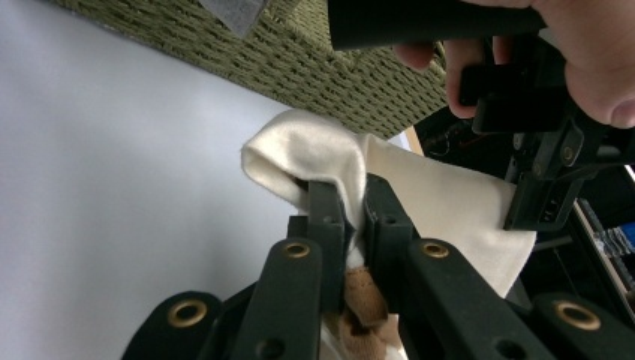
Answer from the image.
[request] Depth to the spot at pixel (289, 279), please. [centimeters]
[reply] 6.3 centimeters
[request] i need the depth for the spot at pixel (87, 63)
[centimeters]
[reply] 19.8 centimeters
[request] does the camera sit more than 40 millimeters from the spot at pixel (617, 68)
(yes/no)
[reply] Yes
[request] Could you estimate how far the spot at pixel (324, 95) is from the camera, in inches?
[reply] 12.7 inches
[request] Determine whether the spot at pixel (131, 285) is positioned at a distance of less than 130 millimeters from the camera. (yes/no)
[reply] No
